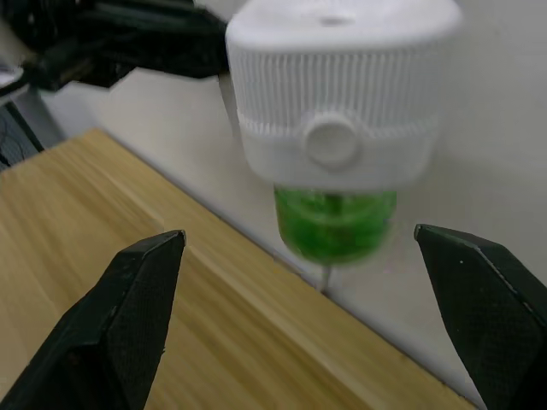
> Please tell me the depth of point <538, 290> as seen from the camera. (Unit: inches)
The camera is 2.5 in from point <538, 290>.
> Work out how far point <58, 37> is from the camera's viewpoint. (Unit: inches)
5.3 in, roughly.
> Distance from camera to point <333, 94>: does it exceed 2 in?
Yes.
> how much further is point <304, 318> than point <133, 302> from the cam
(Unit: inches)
Roughly 9.6 in.
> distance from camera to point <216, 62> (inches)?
Roughly 5.2 in from the viewpoint.
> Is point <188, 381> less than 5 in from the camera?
No.
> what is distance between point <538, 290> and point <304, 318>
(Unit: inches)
I'd say 10.4 in.
